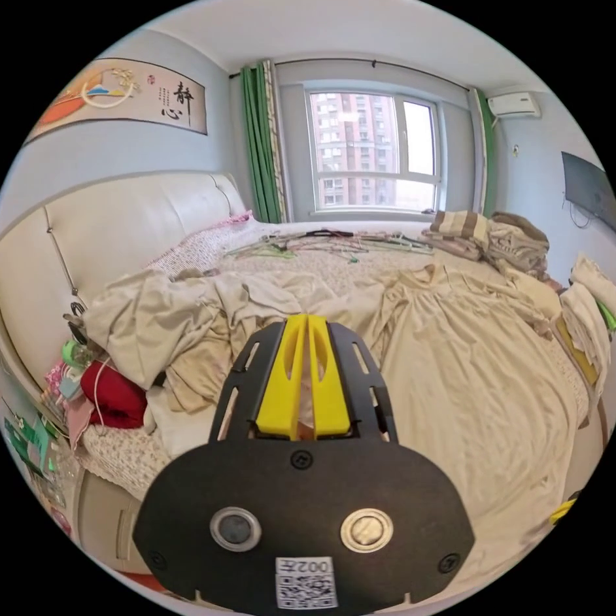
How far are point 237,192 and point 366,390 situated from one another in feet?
6.57

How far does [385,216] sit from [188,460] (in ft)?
8.69

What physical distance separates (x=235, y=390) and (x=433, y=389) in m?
0.33

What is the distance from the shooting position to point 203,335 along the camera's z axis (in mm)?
294

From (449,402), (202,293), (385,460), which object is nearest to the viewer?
(385,460)

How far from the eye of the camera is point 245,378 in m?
0.07

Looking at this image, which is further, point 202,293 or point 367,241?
point 367,241

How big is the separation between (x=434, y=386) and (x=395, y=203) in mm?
2704

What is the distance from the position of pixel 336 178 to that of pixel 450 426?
268.9cm

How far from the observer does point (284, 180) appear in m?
1.90

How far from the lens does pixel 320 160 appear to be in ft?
6.45

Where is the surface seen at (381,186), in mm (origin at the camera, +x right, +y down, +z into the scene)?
(991, -1664, 2086)

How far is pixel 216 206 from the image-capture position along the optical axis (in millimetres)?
1193

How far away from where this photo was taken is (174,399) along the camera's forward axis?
23.3 centimetres

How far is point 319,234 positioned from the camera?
1156mm

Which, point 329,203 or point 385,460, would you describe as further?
point 329,203

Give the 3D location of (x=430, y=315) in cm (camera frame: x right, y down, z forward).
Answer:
(31.5, 1.6, 41.2)

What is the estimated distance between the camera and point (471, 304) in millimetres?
418

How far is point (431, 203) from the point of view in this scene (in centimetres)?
210.6

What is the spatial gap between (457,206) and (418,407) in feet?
10.05

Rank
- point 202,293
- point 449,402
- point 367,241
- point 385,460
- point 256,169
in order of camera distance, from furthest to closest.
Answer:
point 256,169
point 367,241
point 202,293
point 449,402
point 385,460

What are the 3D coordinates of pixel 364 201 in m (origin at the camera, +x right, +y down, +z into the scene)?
(0.769, -1.459, 2.230)

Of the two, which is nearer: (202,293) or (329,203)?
(202,293)
